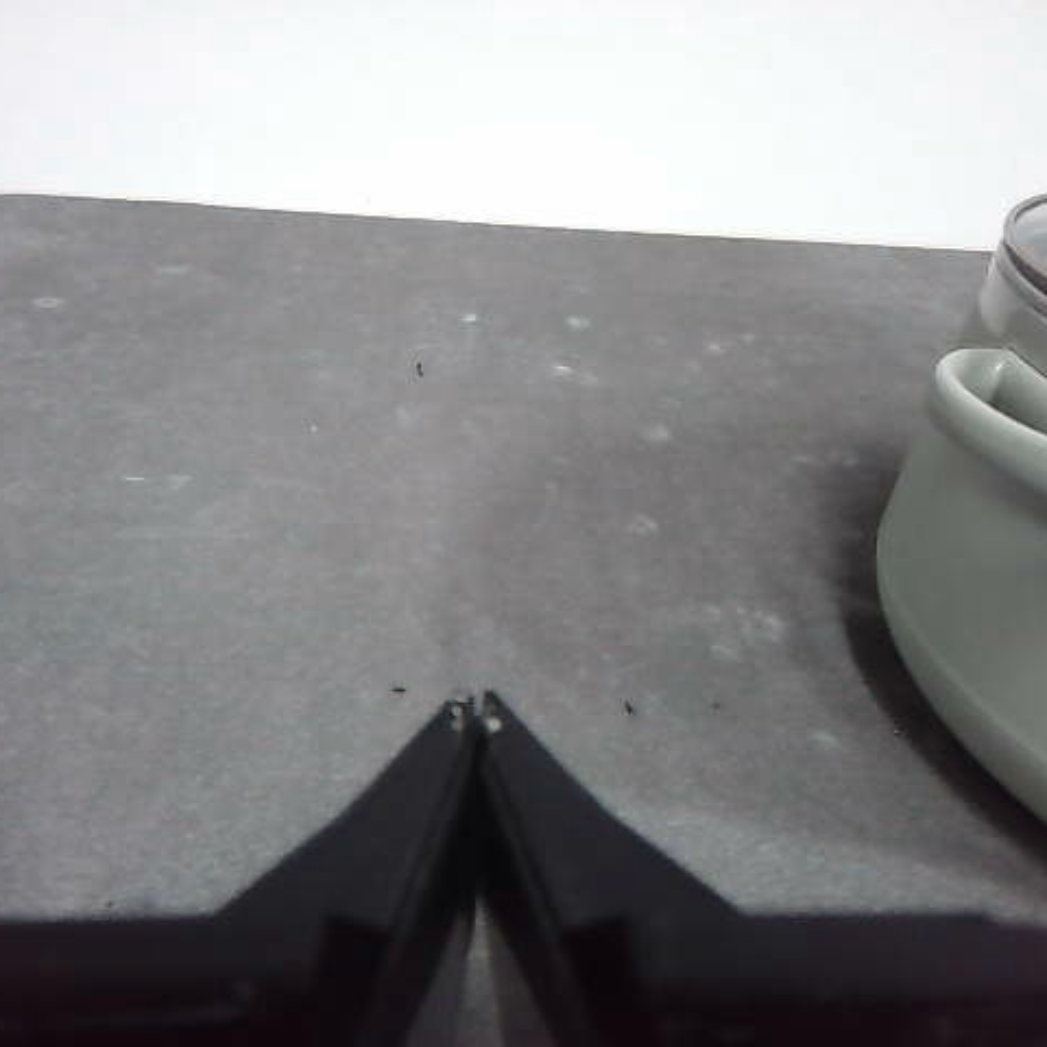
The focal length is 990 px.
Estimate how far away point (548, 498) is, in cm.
41.1
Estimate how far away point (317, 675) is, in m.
0.310
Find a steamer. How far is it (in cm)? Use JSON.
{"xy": [1037, 590], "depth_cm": 24.2}
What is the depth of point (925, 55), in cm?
70.0
